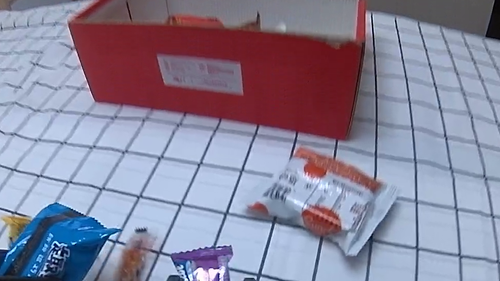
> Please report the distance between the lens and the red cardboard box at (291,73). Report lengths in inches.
11.9 inches
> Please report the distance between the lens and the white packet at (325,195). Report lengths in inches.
10.7 inches
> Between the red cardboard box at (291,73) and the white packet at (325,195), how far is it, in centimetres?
10.6 centimetres
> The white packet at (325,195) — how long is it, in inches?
3.4 inches
